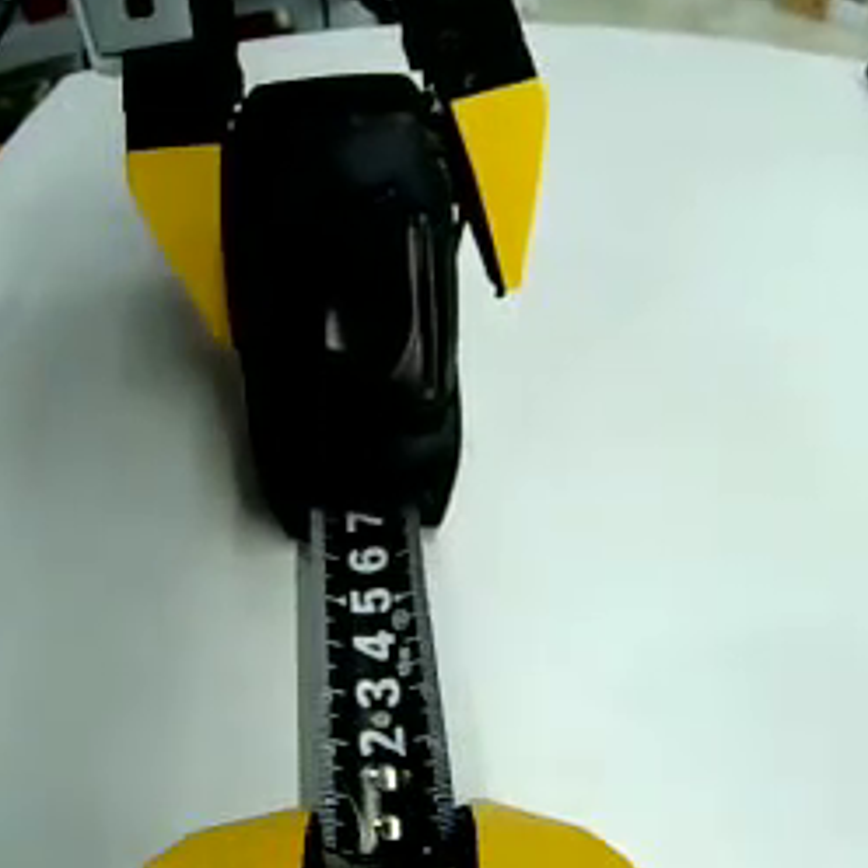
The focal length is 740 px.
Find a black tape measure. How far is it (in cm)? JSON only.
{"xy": [376, 761], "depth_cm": 12.3}
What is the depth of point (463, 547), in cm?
17.1
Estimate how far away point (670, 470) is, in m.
0.182
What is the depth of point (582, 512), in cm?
17.5
